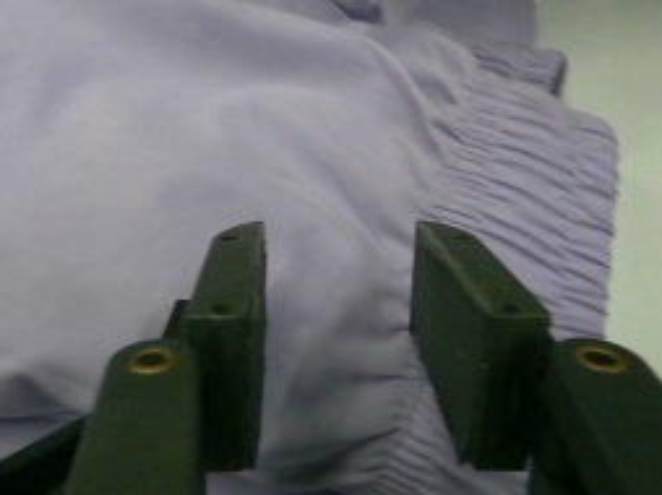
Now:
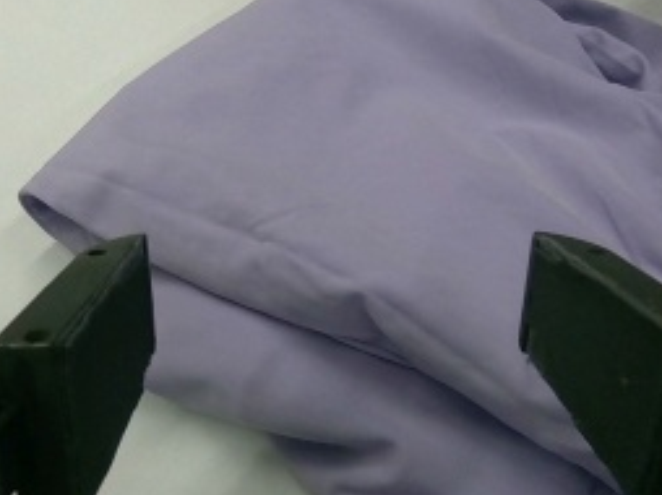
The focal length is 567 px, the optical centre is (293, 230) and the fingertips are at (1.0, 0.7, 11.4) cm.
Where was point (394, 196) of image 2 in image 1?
[84, 224]
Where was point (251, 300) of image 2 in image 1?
out of view
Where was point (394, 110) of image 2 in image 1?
[95, 109]
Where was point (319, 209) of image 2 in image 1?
out of view
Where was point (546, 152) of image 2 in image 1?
[269, 123]
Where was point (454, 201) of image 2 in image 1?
[159, 212]
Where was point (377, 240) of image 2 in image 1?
[53, 291]
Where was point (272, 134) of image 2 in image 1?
out of view
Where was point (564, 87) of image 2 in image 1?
[284, 41]
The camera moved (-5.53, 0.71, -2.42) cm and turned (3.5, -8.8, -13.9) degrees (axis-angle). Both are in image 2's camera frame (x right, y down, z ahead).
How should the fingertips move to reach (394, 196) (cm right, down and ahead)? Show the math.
Same point in image 1: (84, 224)
Lens distortion: small
Without the rotation = (84, 224) rotated by (-3.5, 8.8, 13.9) degrees = (181, 220)
Shift in x = 181 - 394 = -213 px
Pixels from centre = 181 - 293 = -112 px
Depth = (focal length · move right - pixels from centre · move ahead) / shift = (567 · (-5.53) - (-112) · (-2.42)) / (-213) = (-3135.51 - 271.04) / (-213) = -3406.55 / (-213) = 16.0 cm
Right of the camera = (x - centre x) · depth / focal length = (394 - 293) · 16.0 / 567 = 2.9 cm
Down from the camera = (y - centre y) · depth / focal length = (196 - 230) · 16.0 / 567 = -1.0 cm
From the fingertips = (right, down, depth) - fingertips = (2.9, -1.0, 16.0) - (1.0, 0.7, 11.4) = (1.9, -1.7, 4.6) cm
Is that point where the fingertips would close? no
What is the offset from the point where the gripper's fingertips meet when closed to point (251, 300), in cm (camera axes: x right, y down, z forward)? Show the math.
Same point in image 1: out of view, so can't triangulate
Depth by eye ≈ 14.5 cm
Right of the camera = (x - centre x) · depth / focal length = (251 - 293) · 14.5 / 567 = -1.1 cm
Down from the camera = (y - centre y) · depth / focal length = (300 - 230) · 14.5 / 567 = 1.8 cm
From the fingertips = (right, down, depth) - fingertips = (-1.1, 1.8, 14.5) - (1.0, 0.7, 11.4) = (-2.1, 1.1, 3.1) cm
Is that point where the fingertips would close? no
